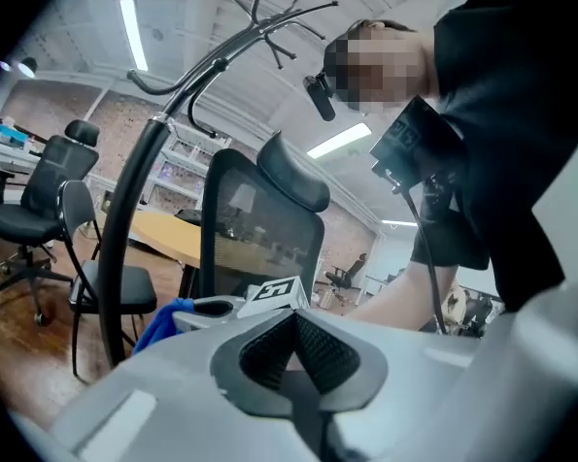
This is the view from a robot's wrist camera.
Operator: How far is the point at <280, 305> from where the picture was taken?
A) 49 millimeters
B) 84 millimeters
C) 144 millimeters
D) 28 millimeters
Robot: C
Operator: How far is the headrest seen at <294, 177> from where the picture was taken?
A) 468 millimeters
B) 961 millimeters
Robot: A
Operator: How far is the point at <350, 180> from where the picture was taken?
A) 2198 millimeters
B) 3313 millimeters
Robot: B
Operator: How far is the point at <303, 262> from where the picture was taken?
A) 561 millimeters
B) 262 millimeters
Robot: A
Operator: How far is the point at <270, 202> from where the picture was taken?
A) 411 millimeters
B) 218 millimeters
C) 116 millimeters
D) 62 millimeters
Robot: A
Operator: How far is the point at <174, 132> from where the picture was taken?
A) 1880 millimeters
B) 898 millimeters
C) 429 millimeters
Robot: A
